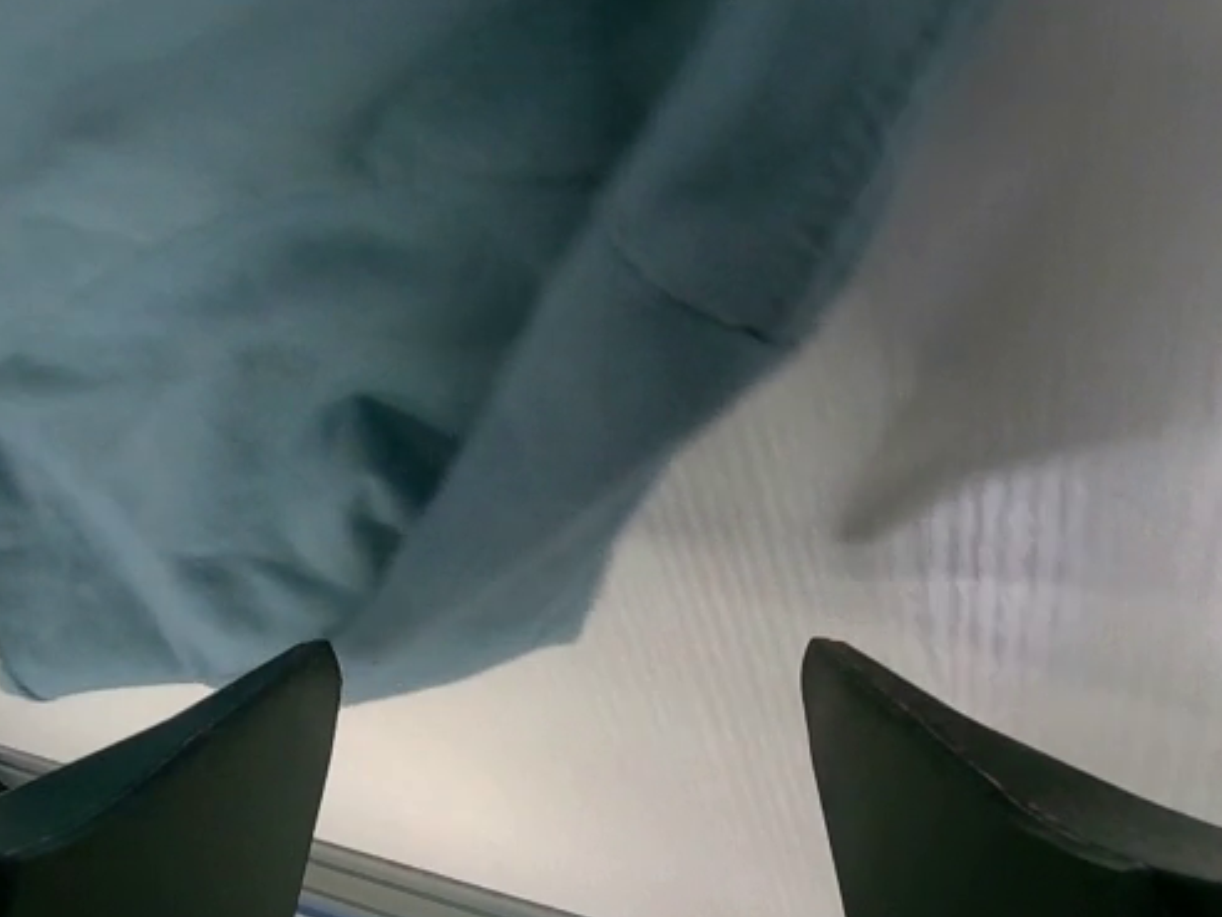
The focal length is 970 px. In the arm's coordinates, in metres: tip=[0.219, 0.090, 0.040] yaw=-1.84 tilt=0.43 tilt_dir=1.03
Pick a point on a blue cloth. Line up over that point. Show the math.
Blue cloth: at (319, 279)
Going straight down, the gripper lands at: (643, 533)
Gap right in the picture ≈ -0.052 m
Gap up in the picture ≈ 0.044 m
Picture right, in the arm's axes = (cos(yaw), sin(yaw)) = (cos(-1.84), sin(-1.84)) = (-0.266, -0.964)
Picture up, in the arm's axes = (-sin(yaw), cos(yaw)) = (0.964, -0.266)
Move = gap right × picture right + gap up × picture up = -0.052 × (-0.266, -0.964) + 0.044 × (0.964, -0.266) = (0.056, 0.038) m
New position = tip + move = (0.219, 0.090) + (0.056, 0.038) = (0.275, 0.128) m
Distance to move = √(0.056² + 0.038²) = 0.068 m
Already lined up (within 0.02 m)? 0.068 ≥ 0.02, so no
